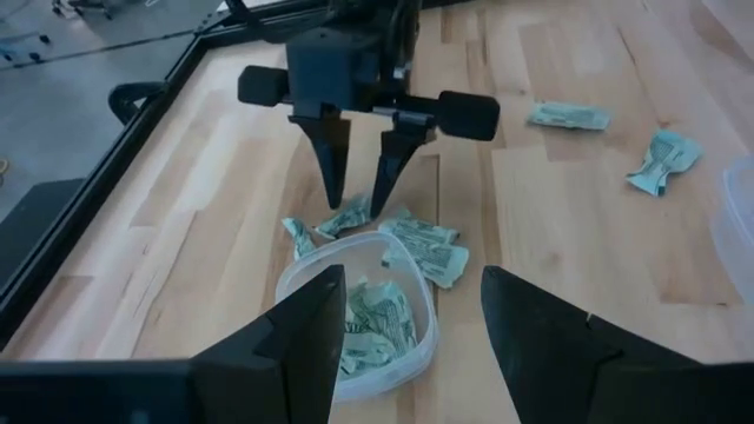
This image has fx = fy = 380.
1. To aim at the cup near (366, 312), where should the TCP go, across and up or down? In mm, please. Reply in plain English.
19 millimeters to the left and 79 millimeters down, roughly.
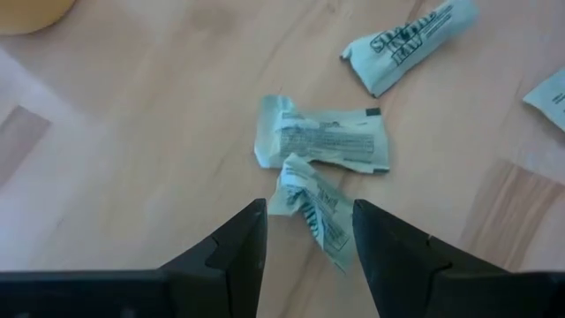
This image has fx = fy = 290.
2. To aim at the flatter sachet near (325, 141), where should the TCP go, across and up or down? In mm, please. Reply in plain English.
7 millimeters to the right and 21 millimeters up, roughly.
